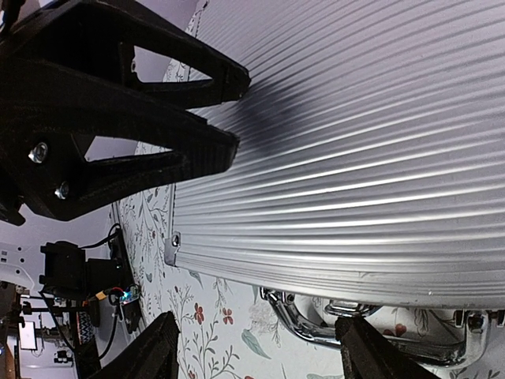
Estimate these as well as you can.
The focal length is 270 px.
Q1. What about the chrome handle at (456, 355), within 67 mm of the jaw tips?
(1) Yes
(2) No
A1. 2

